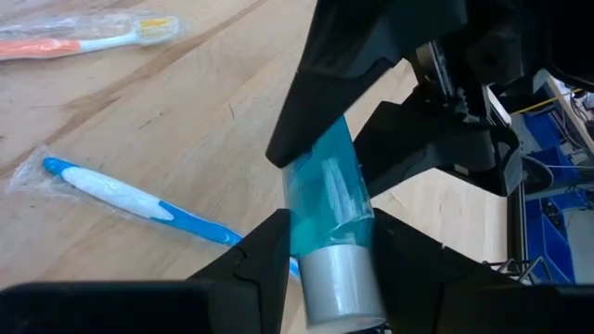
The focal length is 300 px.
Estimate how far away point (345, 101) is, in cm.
10.4
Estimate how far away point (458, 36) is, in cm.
12.3
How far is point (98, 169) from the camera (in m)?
0.173
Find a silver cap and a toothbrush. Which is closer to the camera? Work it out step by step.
Silver cap: pixel (341, 295), depth ≈ 8.4 cm
Toothbrush: pixel (116, 193), depth ≈ 16.8 cm
Comparison: 8.4 < 16.8
Closer: silver cap
